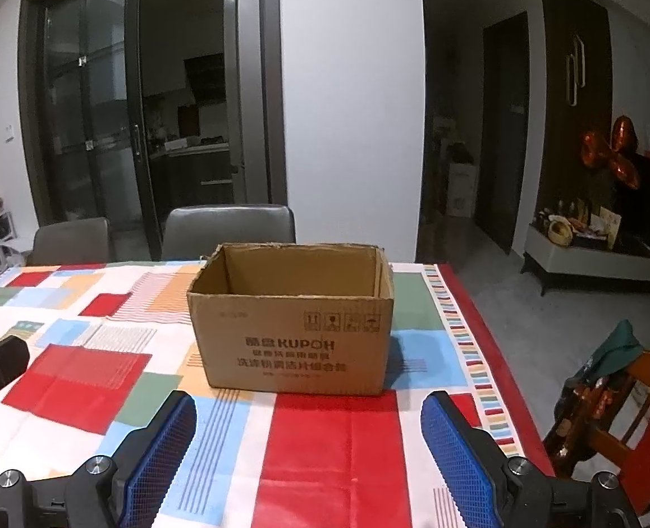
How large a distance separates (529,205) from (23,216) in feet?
11.557

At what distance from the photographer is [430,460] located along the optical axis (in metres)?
0.327

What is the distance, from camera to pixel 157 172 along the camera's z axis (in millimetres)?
3282

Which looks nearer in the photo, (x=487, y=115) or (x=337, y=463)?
(x=337, y=463)

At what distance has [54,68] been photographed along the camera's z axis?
1285 millimetres

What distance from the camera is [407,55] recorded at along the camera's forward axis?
4.022 ft

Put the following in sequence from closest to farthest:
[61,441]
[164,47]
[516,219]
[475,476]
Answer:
[475,476], [61,441], [516,219], [164,47]

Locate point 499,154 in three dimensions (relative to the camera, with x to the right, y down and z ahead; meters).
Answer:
(1.620, -1.054, 2.831)

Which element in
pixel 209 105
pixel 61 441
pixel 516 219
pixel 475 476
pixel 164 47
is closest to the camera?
pixel 475 476

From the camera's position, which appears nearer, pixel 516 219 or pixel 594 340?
pixel 594 340

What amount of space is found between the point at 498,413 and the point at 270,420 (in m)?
0.294

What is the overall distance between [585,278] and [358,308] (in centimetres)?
266.4

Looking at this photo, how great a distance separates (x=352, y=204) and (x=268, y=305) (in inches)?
47.66

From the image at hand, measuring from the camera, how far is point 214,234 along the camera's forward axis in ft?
2.833

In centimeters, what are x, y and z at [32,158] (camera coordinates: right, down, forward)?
(-168.3, -67.8, 141.5)

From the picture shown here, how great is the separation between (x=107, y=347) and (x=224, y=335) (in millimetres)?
291

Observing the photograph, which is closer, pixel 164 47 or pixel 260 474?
pixel 260 474

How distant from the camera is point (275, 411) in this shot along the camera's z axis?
0.399 meters

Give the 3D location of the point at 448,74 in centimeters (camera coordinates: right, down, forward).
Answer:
(136.7, -211.7, 325.9)

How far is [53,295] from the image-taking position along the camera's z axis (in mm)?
664

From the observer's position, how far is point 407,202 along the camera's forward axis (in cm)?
150.3

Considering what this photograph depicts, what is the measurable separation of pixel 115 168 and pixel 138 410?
5.366 feet

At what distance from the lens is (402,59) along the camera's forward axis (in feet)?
4.048
